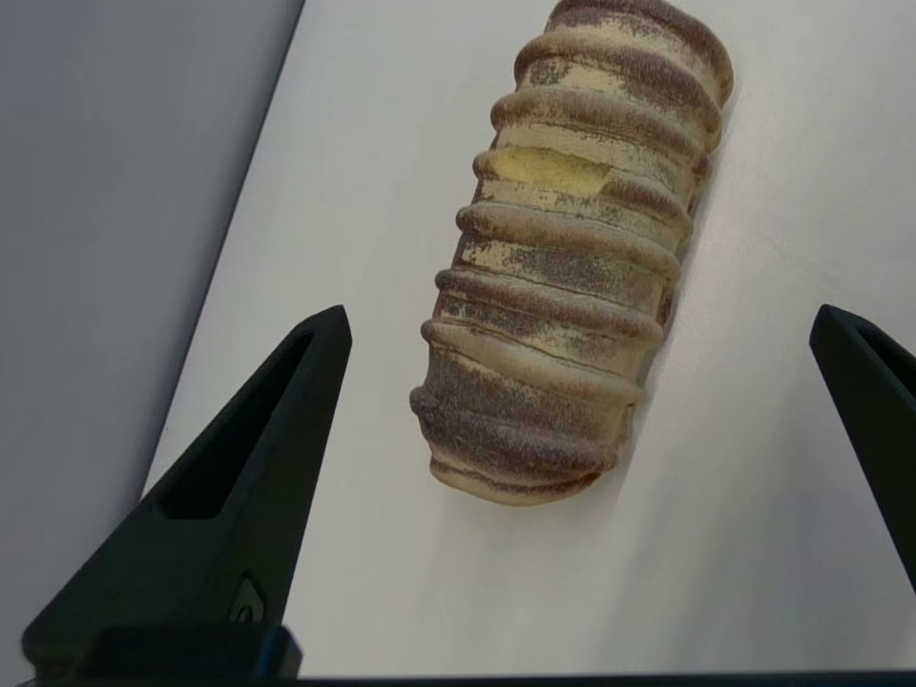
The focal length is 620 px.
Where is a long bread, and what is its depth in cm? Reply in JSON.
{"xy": [572, 249], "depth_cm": 16.4}
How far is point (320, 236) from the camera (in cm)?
23.7
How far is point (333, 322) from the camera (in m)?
0.110
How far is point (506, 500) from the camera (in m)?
0.172
